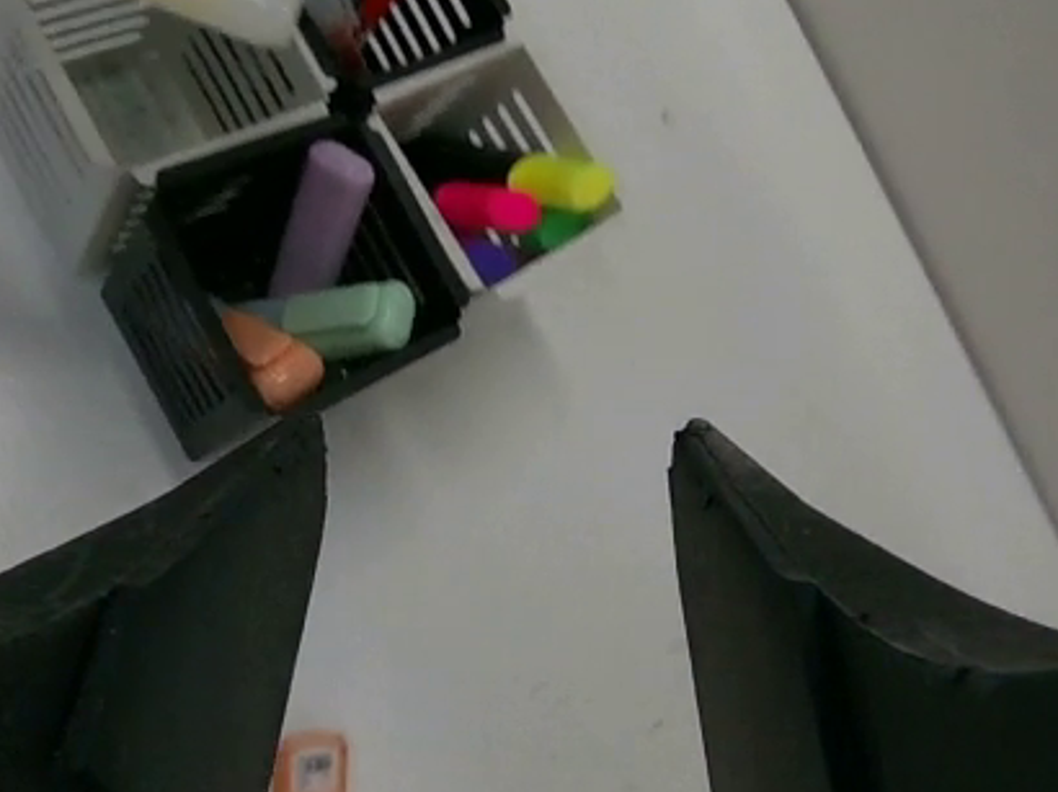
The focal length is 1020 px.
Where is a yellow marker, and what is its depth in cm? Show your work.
Location: (576, 187)
Opposite edges: (510, 173), (612, 191)
Apparent size = sqrt((612 - 510)^2 + (191 - 173)^2) = 104 px
Real size ≈ 3.9 cm
Depth = focal length * real size / apparent size = 1020 * 3.9 / 104 = 38.2 cm
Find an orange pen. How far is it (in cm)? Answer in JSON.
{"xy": [313, 767], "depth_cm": 36.6}
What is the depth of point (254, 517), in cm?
11.3
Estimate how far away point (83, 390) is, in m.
0.37
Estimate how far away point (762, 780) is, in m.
0.09
